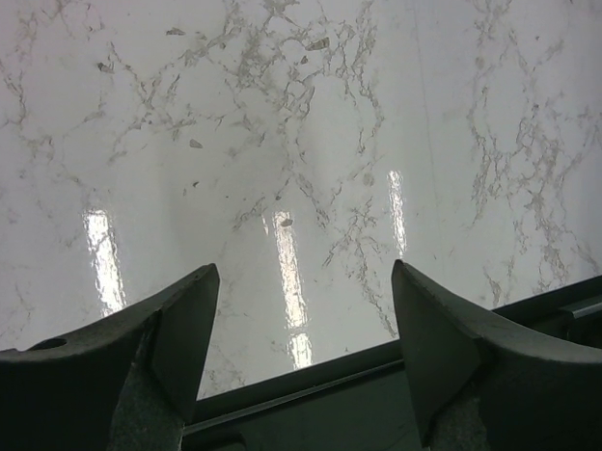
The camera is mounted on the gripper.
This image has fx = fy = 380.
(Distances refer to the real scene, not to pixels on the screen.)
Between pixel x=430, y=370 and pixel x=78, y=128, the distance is 0.30 m.
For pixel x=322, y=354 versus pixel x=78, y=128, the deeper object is pixel x=322, y=354.
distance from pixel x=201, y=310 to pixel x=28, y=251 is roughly 0.23 m
